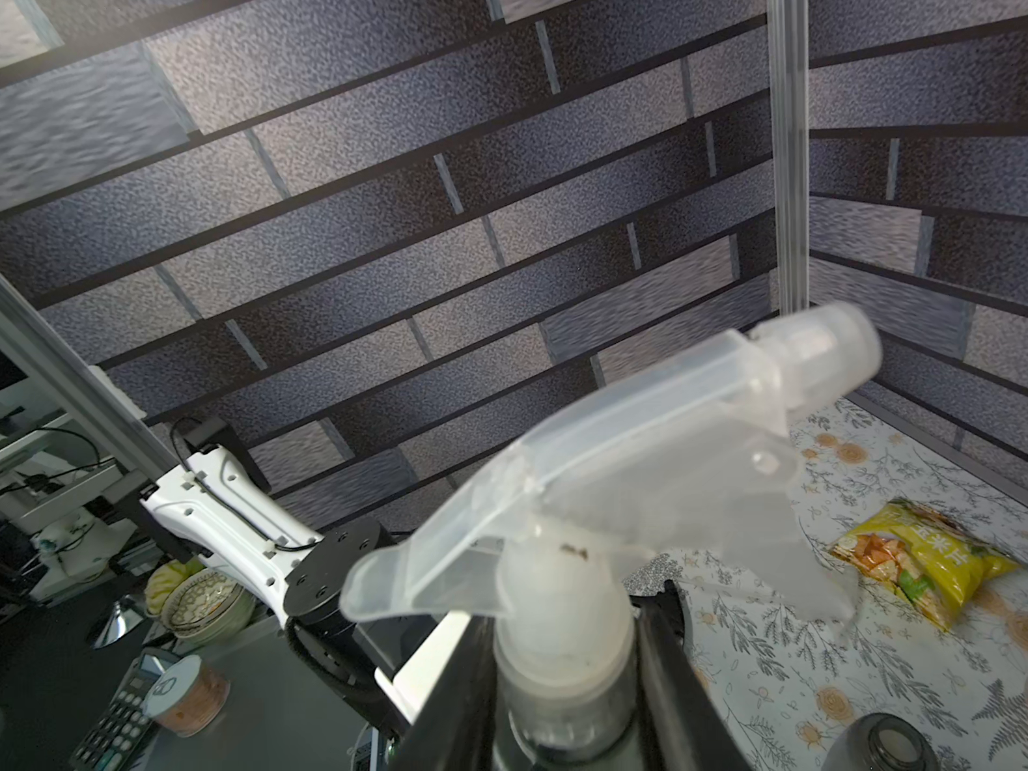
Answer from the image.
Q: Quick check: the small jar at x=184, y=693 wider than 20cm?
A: No
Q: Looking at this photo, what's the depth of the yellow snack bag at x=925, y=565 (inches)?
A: About 18.7in
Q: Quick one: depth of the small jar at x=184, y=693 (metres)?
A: About 0.597m
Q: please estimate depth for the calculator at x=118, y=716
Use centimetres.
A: About 64.6cm
